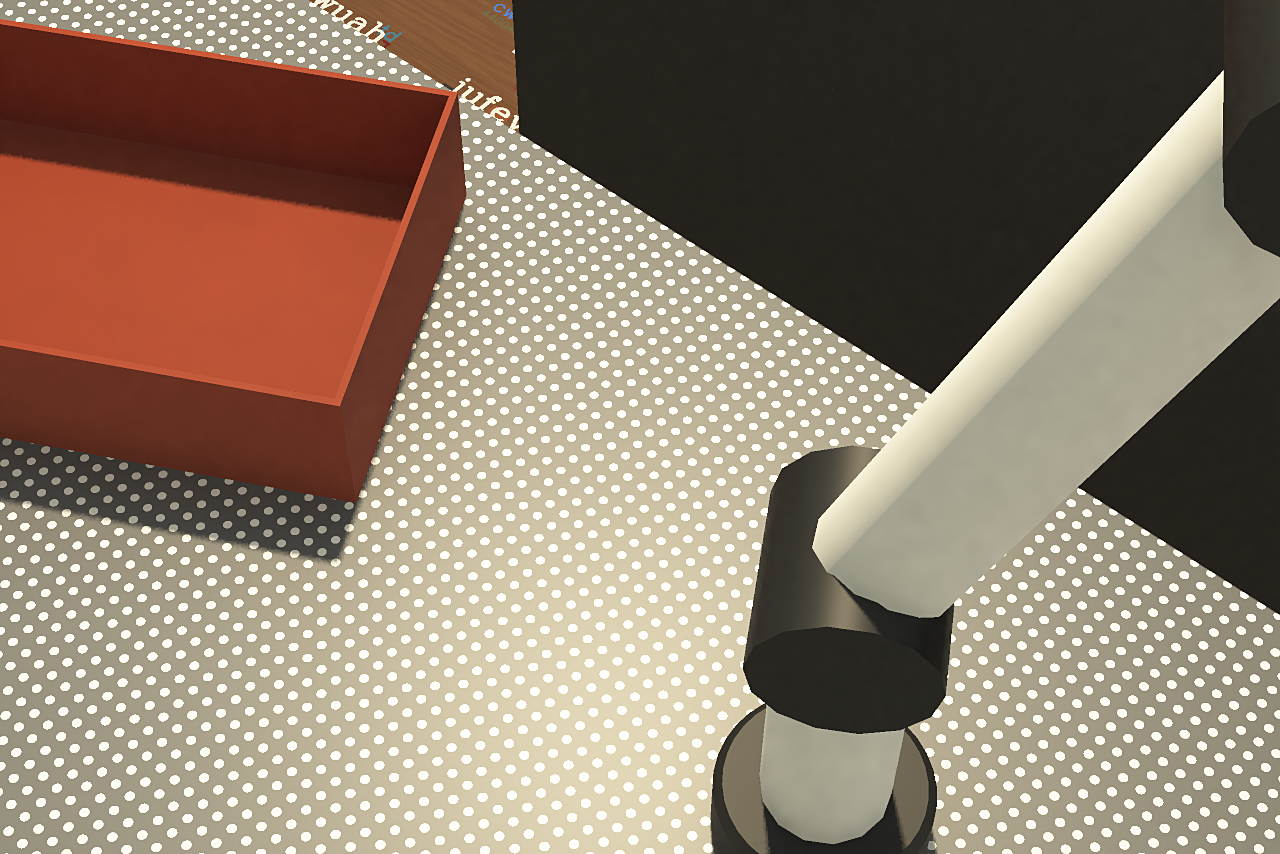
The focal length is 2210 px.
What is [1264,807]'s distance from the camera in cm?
96.1

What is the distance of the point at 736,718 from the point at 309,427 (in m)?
0.23

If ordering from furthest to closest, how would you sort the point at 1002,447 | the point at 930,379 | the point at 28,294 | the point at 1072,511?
the point at 930,379 → the point at 28,294 → the point at 1072,511 → the point at 1002,447

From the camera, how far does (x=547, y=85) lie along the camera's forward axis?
1.83 meters

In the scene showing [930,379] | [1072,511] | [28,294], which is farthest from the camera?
[930,379]

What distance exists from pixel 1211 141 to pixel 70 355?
59.2cm

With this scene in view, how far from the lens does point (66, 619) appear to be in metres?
1.01

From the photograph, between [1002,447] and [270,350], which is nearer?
[1002,447]

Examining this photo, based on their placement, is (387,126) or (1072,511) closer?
(1072,511)

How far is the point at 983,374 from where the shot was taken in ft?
2.25

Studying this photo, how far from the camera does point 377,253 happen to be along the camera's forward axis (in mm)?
1145

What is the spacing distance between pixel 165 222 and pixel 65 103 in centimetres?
9.0

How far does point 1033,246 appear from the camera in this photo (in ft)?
5.07

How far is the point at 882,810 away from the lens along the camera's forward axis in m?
0.91

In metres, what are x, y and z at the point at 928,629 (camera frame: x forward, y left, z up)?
(0.770, -0.100, -0.071)

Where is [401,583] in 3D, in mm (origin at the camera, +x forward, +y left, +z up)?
(1027, 111, -73)

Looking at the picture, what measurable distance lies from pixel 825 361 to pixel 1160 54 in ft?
1.26

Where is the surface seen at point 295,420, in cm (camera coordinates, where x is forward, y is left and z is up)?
(101.0, 15.7, 0.3)

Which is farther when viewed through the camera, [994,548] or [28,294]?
[28,294]

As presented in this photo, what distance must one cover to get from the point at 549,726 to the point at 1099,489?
798mm

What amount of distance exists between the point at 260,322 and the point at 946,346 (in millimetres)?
714

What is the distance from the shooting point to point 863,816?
2.947 ft

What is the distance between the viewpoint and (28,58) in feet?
3.80
